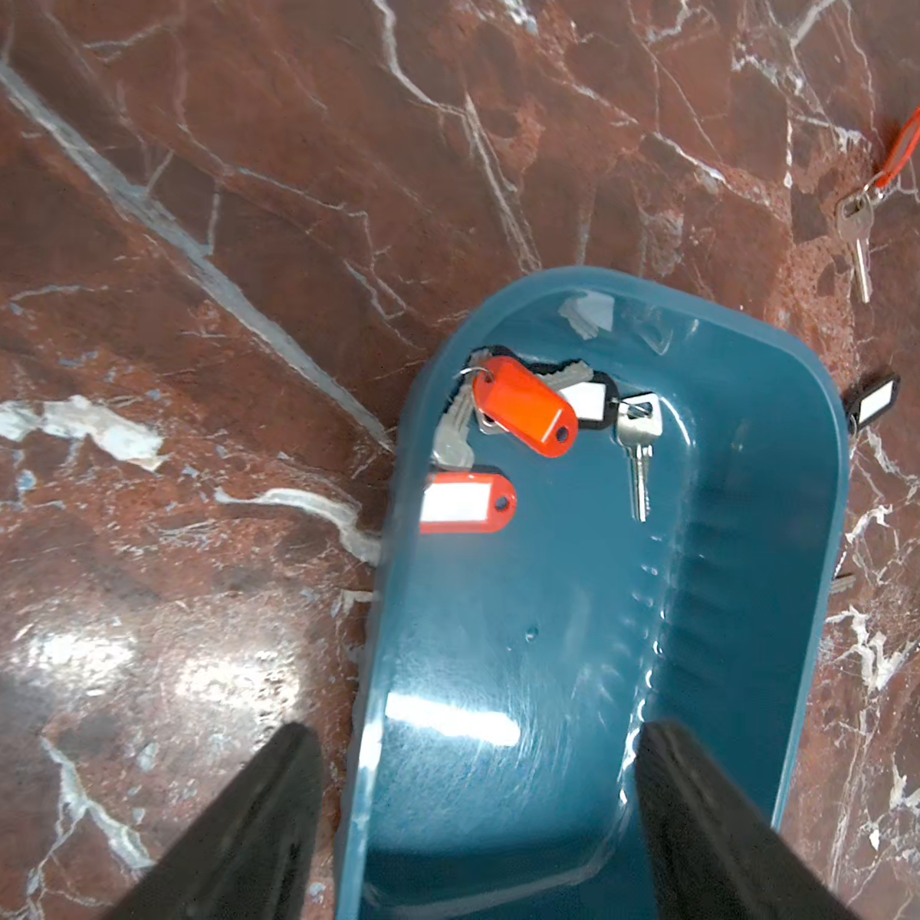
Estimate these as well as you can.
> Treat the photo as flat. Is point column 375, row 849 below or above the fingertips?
In the photo, point column 375, row 849 is below the fingertips.
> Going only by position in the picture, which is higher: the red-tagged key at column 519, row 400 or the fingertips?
The red-tagged key at column 519, row 400 is higher in the picture.
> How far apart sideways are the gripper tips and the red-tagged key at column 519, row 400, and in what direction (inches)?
Probably 0.6 in right.
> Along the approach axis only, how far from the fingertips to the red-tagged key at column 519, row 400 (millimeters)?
That'd be 120 mm.
